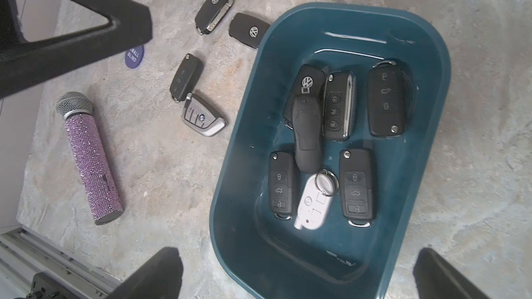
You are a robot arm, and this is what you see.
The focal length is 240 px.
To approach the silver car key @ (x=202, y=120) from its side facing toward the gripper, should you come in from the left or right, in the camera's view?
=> right
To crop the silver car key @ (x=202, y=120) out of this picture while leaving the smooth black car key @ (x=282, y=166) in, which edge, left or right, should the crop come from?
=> left
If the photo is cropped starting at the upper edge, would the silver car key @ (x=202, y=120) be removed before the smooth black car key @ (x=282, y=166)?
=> yes
